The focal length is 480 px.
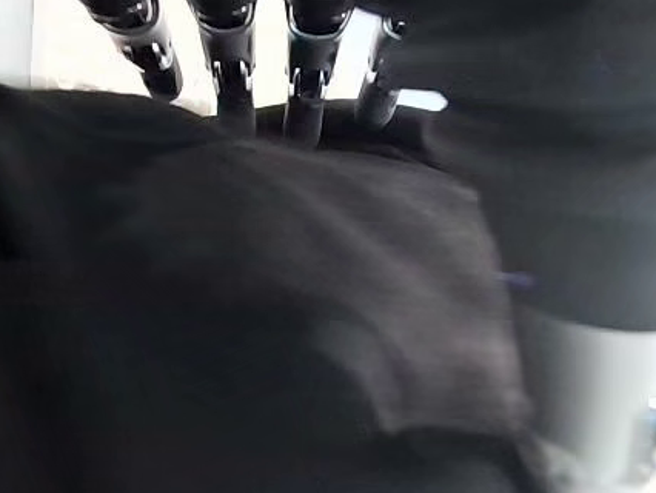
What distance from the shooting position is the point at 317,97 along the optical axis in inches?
6.16

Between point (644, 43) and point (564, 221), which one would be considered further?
point (564, 221)

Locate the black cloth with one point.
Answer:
(251,338)

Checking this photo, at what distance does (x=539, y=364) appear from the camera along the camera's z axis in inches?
4.30

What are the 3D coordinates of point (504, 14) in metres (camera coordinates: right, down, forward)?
(0.023, -0.030, 0.063)

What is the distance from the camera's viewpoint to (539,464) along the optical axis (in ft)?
0.414

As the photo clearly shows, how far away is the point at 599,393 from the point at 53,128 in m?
0.208

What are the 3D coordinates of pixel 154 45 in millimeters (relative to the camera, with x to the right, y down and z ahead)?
(-52, -60, 138)

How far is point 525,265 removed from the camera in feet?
0.318

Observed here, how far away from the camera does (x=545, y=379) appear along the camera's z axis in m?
0.111

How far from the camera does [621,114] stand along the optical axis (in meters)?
0.068

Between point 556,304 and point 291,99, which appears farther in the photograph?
point 291,99

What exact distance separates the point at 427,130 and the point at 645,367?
0.062m

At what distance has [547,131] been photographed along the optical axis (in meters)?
0.075

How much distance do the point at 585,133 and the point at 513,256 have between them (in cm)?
3.1

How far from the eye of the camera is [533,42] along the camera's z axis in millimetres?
65

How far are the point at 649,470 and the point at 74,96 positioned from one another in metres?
0.227

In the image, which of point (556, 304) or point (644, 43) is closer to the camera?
point (644, 43)
